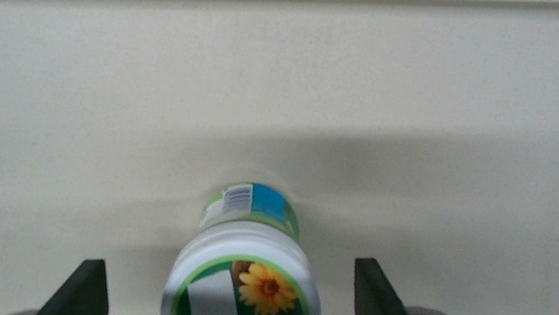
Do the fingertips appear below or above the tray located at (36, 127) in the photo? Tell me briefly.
The fingertips appear below the tray located at (36, 127) in the photo.

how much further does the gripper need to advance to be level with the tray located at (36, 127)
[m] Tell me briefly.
0.07 m along the approach axis.

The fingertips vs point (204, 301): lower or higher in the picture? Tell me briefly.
The fingertips are higher in the picture.

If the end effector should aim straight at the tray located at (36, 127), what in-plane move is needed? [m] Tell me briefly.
0.10 m left and 0.04 m up.

